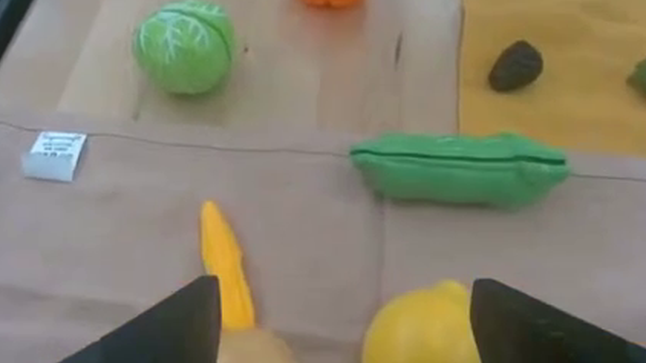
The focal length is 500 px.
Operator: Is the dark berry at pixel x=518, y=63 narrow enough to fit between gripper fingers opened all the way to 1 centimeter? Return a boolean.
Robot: False
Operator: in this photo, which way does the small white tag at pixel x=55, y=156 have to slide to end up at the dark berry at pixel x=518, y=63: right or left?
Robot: Right.
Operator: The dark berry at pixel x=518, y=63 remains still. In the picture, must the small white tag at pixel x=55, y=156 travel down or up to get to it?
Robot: Up.
